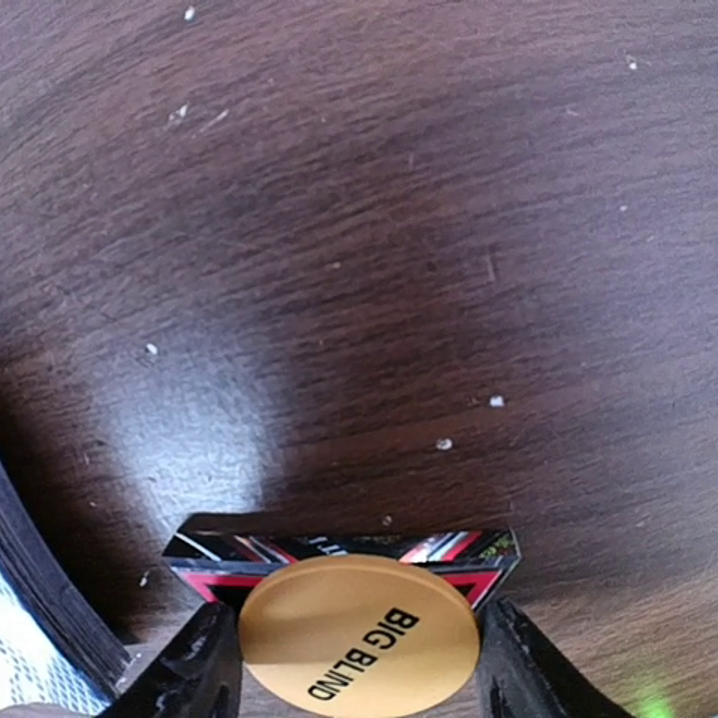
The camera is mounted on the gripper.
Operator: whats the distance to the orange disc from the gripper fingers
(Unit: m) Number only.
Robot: 0.009
